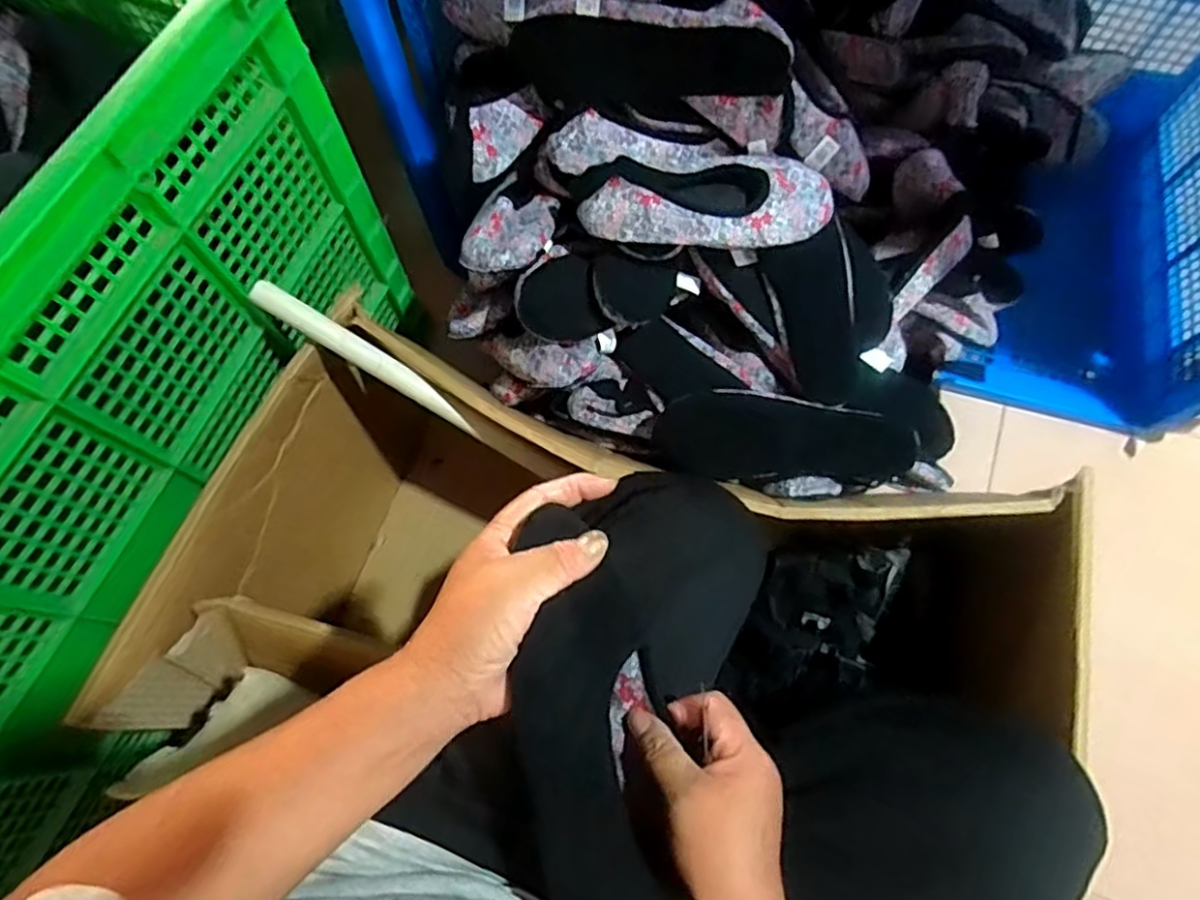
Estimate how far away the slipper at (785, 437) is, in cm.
70.3
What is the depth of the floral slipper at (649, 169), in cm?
68.0
